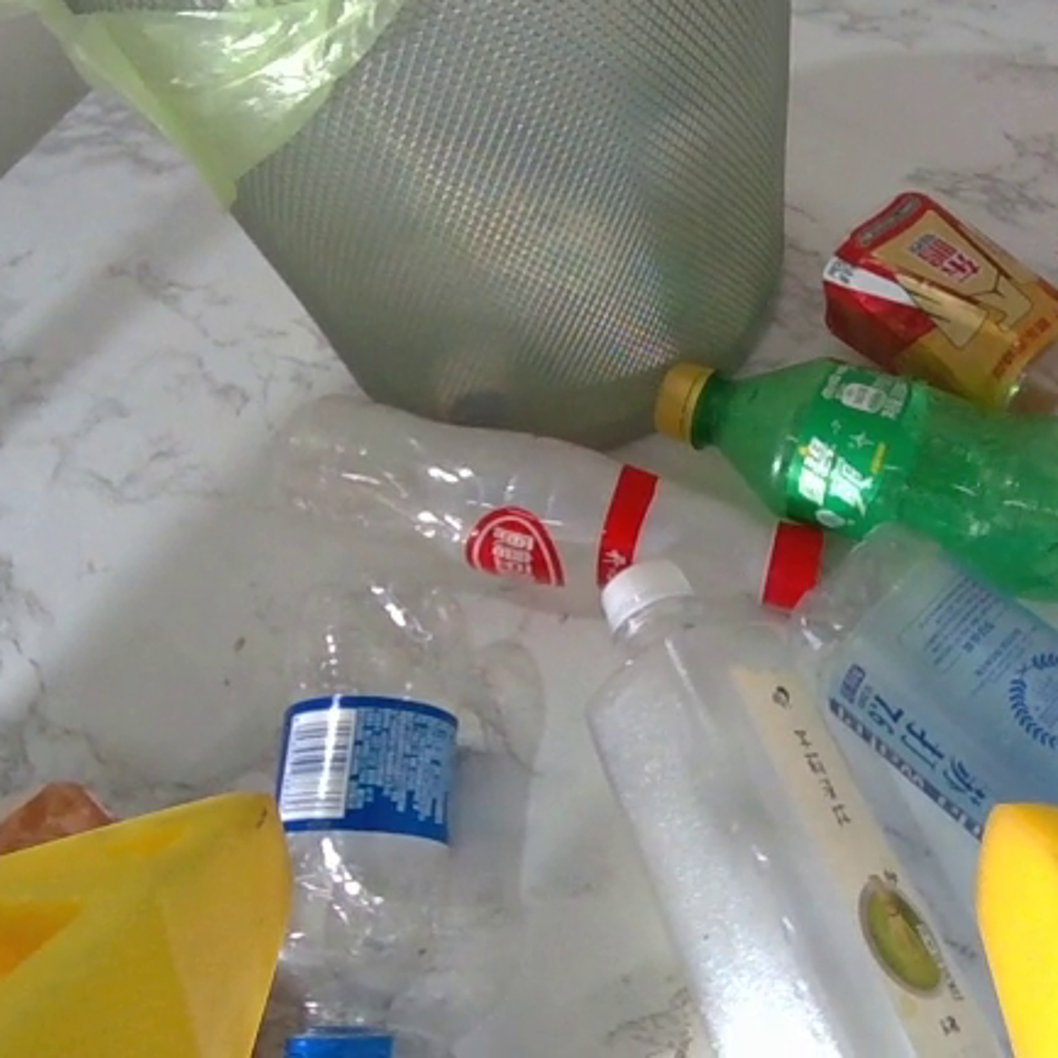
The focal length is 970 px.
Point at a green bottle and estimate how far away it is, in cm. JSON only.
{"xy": [922, 460], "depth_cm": 31.4}
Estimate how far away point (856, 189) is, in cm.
46.7
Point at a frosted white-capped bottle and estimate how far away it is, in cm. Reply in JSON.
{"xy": [775, 841], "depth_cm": 25.2}
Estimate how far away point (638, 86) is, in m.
0.27
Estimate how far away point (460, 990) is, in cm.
30.3
